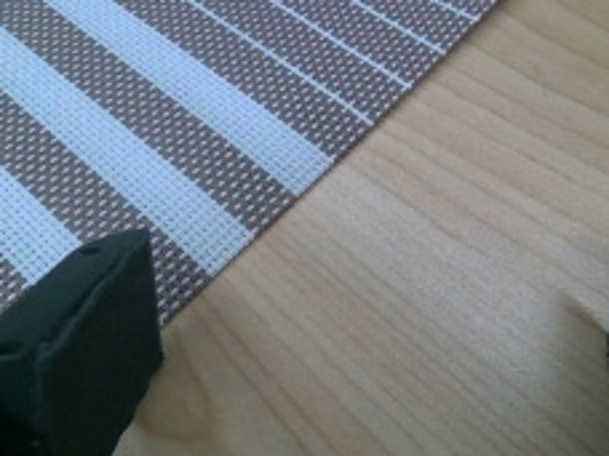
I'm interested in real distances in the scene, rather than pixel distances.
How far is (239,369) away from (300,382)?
0.011m

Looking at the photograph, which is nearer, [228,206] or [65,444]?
[65,444]

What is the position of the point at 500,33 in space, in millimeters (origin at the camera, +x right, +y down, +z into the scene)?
(48, -48, 139)

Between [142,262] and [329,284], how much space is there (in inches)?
1.52

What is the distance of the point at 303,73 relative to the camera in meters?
0.135

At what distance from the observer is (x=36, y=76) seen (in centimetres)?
13.8

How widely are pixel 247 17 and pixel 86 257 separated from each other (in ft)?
0.284

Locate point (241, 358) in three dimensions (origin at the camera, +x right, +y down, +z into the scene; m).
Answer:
(-0.011, 0.023, 0.105)

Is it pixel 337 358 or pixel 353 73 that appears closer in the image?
pixel 337 358

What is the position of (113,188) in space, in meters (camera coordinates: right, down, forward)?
(-0.039, -0.008, 0.122)

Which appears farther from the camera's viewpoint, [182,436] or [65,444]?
[182,436]

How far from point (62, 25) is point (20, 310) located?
102 millimetres

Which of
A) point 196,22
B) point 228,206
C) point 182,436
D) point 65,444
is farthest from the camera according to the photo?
point 196,22

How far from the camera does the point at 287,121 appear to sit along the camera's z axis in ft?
0.422

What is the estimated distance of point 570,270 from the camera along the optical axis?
110mm

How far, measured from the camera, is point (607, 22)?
14.0 cm

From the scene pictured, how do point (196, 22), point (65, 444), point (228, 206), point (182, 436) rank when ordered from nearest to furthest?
point (65, 444)
point (182, 436)
point (228, 206)
point (196, 22)

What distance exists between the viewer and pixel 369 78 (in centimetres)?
13.3

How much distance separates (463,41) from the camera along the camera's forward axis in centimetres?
13.8

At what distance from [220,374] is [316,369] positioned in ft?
0.055

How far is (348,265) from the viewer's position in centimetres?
11.2

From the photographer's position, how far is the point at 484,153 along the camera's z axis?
12.3 centimetres
